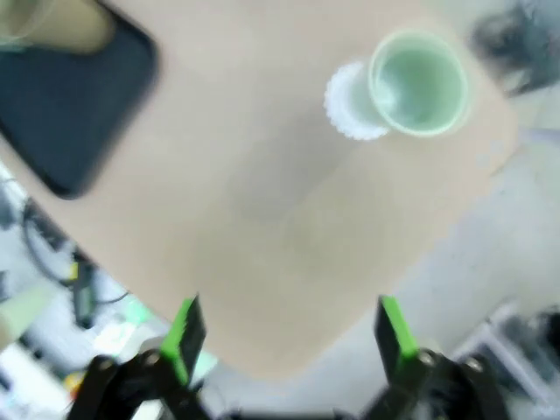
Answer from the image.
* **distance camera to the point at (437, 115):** 255mm
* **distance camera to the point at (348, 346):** 1556mm
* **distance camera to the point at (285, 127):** 377mm
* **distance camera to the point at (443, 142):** 378mm
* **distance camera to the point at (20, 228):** 562mm
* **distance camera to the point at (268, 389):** 1649mm
